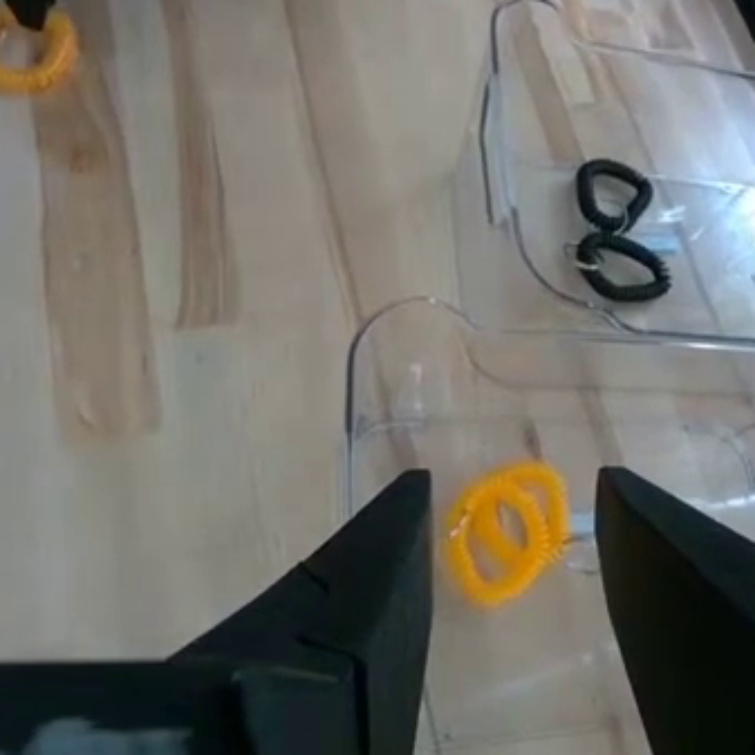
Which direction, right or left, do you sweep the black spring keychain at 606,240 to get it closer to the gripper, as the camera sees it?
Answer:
Left
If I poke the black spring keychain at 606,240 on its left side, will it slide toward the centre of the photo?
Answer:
No
